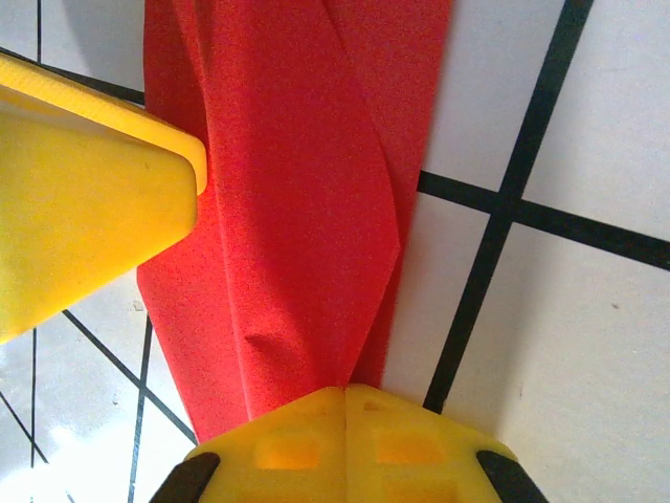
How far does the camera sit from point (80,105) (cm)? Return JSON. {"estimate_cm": 10.1}
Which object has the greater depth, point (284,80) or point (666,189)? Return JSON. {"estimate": "point (284,80)"}
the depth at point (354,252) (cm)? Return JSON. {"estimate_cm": 8.4}
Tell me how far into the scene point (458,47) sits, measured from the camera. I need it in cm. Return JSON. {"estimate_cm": 7.3}
